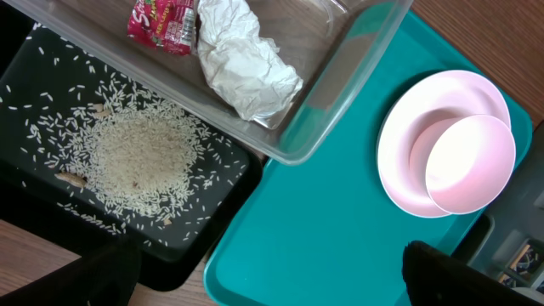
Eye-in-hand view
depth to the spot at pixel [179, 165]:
30.7 cm
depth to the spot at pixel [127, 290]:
8.7 cm
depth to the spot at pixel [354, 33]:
28.1 cm
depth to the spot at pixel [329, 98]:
24.9 cm
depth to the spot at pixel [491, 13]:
33.5 cm
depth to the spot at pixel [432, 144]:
32.2 cm
